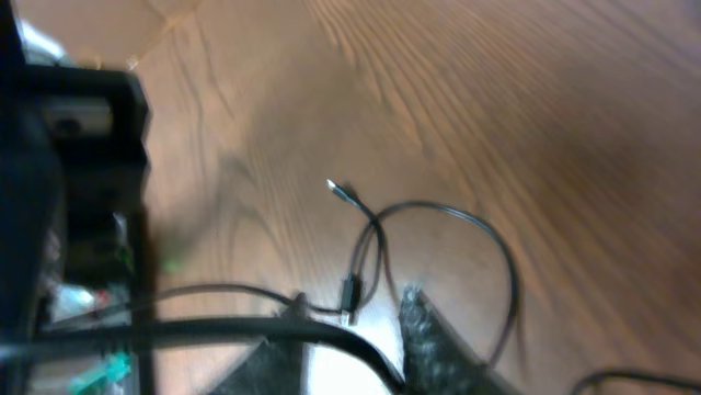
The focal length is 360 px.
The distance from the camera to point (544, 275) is 25.8 cm.
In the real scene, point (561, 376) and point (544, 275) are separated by 6.6 cm, point to point.
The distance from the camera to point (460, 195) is 31.3 cm.
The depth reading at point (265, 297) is 37.0 cm.
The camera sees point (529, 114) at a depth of 31.3 cm.
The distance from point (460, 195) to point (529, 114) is 9.5 cm.
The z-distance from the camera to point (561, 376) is 23.1 cm.
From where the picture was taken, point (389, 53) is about 42.8 cm away.
